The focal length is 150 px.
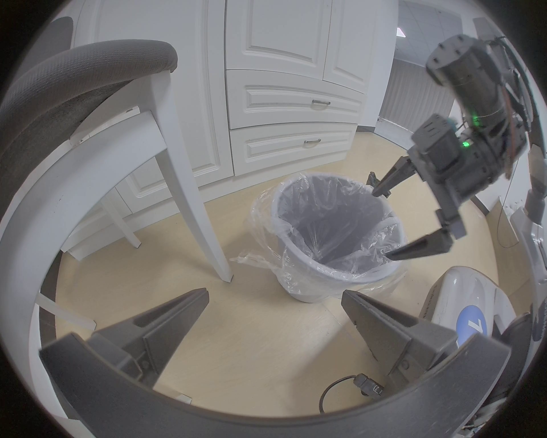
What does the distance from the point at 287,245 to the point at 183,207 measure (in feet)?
0.453

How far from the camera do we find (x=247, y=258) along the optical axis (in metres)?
0.417

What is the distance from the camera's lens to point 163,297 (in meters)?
0.315

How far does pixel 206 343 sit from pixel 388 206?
47.8 cm

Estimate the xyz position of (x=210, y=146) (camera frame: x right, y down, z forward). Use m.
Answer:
(-0.201, -0.235, 0.427)

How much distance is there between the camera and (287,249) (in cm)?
18.0

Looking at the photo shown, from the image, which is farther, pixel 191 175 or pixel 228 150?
pixel 228 150

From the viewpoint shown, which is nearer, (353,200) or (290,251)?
(290,251)

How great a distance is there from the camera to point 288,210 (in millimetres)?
265

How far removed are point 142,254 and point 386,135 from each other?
120.61 inches

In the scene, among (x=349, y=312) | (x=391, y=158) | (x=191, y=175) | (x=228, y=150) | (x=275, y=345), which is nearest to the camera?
(x=349, y=312)

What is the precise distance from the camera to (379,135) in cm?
179.1

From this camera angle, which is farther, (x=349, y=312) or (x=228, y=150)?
(x=228, y=150)

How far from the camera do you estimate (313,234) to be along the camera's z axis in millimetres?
328

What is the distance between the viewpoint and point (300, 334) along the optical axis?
288 mm

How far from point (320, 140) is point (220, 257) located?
0.707m

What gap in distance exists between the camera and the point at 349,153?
1.022 meters

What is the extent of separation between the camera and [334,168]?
2.709ft

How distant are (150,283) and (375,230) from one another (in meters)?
0.577

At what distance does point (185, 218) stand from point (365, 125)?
94.60 inches

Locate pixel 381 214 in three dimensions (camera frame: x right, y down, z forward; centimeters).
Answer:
(20.0, -0.8, 23.4)

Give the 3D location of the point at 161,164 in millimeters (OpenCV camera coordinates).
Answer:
(-116, -58, 126)

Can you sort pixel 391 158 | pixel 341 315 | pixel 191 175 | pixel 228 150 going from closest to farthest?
pixel 191 175, pixel 341 315, pixel 228 150, pixel 391 158
